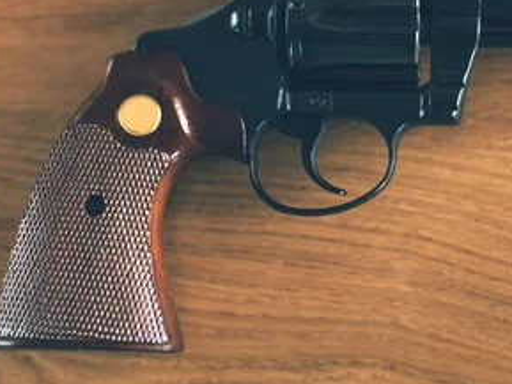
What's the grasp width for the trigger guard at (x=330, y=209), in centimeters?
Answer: 4.4 cm
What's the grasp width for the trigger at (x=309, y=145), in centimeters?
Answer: 0.9 cm
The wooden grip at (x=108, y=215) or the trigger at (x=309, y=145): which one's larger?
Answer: the wooden grip
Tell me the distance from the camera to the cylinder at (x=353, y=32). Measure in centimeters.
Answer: 34.8 cm
